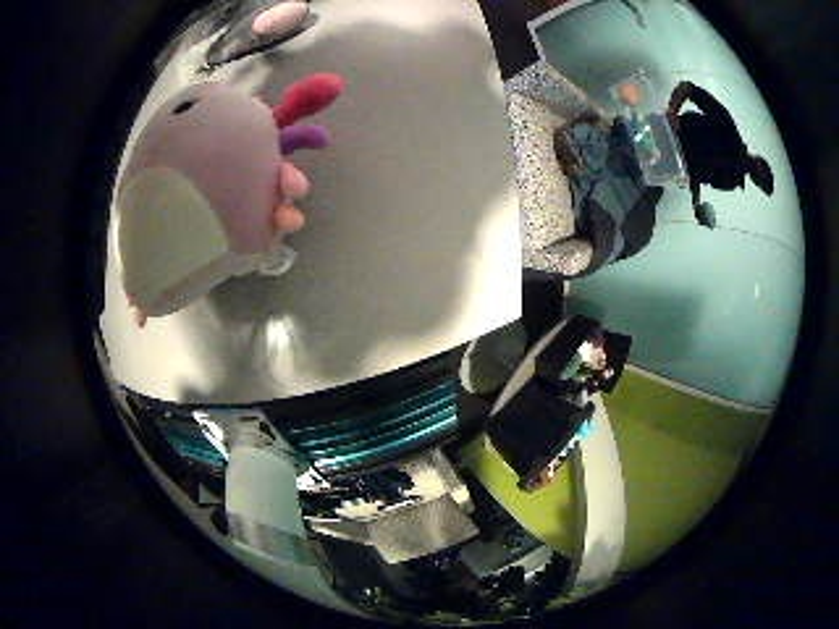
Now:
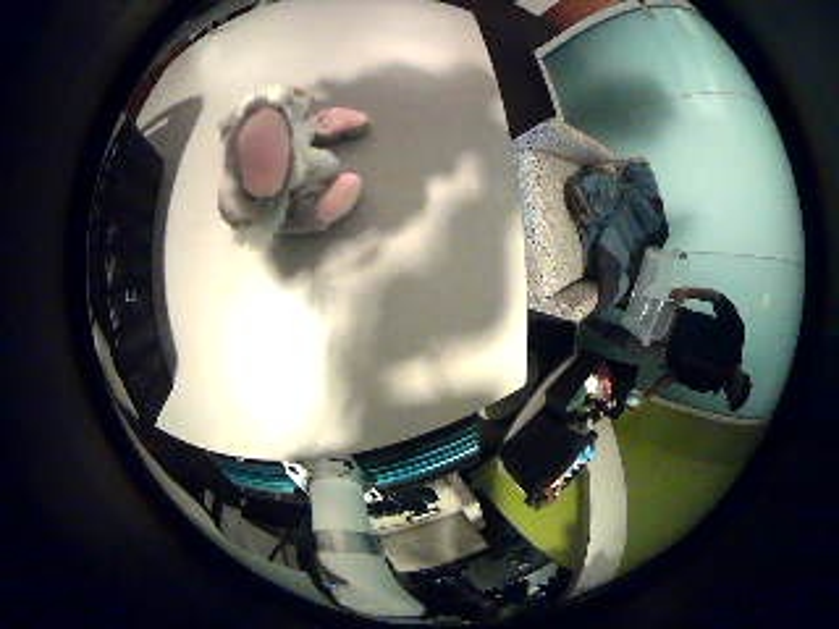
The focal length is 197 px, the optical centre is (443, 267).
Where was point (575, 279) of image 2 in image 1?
[566, 234]
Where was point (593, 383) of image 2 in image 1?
[588, 350]
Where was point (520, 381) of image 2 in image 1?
[513, 309]
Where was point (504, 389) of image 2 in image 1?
[491, 317]
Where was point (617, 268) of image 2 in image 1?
[611, 226]
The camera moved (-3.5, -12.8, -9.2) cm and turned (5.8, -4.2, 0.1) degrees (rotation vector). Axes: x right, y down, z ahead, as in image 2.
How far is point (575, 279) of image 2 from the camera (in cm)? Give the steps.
In image 1: (566, 234)
Lens distortion: too large to triangulate
Depth by eye ≈ 87.9 cm
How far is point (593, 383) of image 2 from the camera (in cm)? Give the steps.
In image 1: (588, 350)
Lens distortion: too large to triangulate
Depth by eye ≈ 72.5 cm
